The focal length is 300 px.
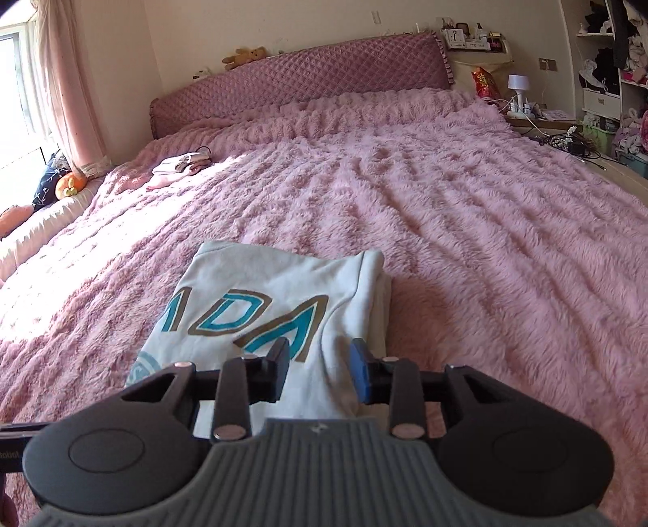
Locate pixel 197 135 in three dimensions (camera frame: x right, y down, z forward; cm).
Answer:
(-73.1, -81.0, 157.2)

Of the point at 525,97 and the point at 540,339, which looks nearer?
the point at 540,339

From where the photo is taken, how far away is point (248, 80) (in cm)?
164.9

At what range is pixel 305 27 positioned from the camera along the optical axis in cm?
158.7

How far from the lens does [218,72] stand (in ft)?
6.012

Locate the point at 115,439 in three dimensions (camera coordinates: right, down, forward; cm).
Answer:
(-4.5, 3.7, 4.8)

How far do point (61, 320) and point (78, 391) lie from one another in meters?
0.224

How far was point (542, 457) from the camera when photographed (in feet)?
0.139

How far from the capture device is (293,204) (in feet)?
1.900

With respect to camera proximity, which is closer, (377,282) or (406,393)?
(406,393)

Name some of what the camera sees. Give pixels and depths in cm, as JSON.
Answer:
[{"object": "quilted headboard", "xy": [300, 81], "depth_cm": 159.5}, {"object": "lamp", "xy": [519, 89], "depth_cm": 92.8}]

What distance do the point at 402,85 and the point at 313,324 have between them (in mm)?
1750

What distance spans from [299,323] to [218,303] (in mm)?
101

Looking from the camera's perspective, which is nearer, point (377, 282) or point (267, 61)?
point (377, 282)

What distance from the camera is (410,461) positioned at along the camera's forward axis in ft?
0.163

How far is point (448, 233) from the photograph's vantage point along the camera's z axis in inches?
13.85

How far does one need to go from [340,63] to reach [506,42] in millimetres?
1145

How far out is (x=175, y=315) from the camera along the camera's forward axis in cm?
29.1
